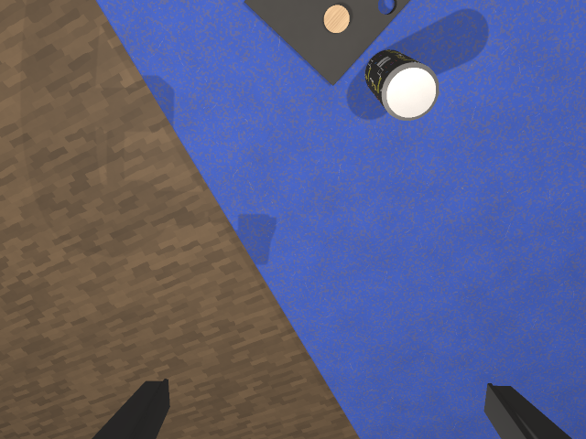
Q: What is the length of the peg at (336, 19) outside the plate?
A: 0.8 centimeters
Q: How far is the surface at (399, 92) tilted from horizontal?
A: 0°
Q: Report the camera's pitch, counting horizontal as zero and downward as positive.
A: 64°
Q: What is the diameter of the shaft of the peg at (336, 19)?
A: 2.8 centimeters
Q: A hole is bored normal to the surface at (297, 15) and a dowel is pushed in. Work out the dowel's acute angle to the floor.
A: 90°
